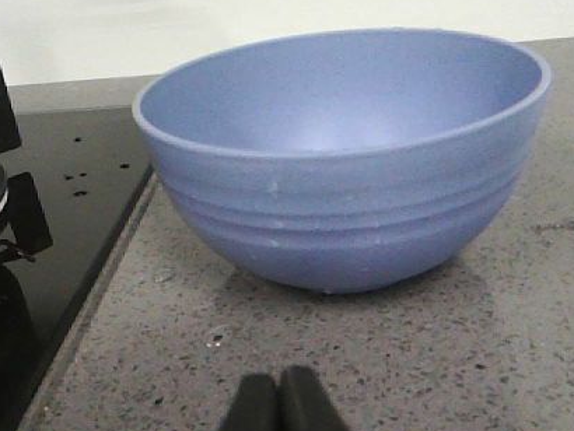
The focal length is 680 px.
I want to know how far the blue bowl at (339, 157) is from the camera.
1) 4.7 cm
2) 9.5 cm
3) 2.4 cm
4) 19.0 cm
4

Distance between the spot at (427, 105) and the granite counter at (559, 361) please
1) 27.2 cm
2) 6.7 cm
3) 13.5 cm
3

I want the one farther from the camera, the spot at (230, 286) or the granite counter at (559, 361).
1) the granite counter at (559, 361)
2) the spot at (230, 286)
2

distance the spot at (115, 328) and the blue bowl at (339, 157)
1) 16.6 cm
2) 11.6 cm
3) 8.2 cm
2

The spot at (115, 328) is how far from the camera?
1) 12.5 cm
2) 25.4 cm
2

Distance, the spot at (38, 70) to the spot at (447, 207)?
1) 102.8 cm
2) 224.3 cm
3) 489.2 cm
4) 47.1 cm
4

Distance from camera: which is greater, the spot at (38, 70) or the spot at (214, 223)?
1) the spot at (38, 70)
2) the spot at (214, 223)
1

